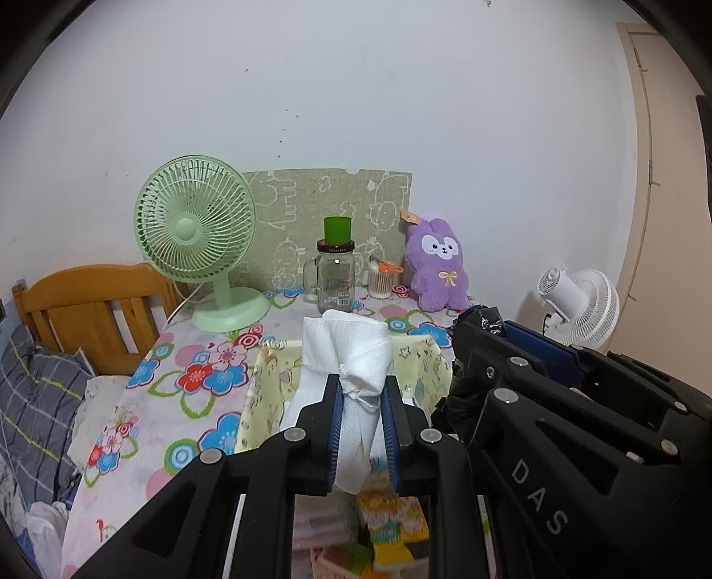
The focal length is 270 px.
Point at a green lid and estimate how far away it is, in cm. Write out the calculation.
Location: (337, 228)
Edges: (337, 216), (337, 244)
Span in pixels = 244 − 216 = 28 px
Real span ≈ 5.1 cm
Depth = focal length × real span / span in pixels = 270 × 5.1 / 28 = 49.2 cm
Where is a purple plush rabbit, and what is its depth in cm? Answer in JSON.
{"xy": [434, 252], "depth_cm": 56.6}
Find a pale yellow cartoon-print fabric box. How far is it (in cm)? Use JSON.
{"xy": [423, 374], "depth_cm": 30.9}
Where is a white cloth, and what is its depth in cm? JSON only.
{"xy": [352, 346], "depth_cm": 11.9}
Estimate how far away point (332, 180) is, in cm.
55.7
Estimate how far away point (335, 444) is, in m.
0.080
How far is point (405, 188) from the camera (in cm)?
59.0
